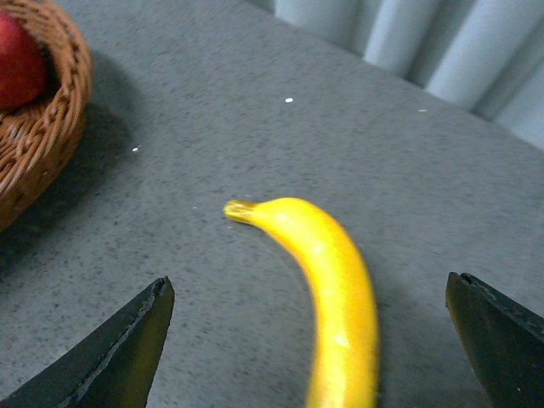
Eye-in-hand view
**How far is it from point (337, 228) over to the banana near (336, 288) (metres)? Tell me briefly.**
Estimated: 0.041 m.

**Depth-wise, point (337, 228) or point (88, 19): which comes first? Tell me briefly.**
Point (337, 228), by the look of it.

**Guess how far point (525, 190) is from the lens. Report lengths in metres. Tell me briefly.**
It's 0.281 m away.

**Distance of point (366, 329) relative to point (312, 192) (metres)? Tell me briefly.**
Best guess: 0.118 m.

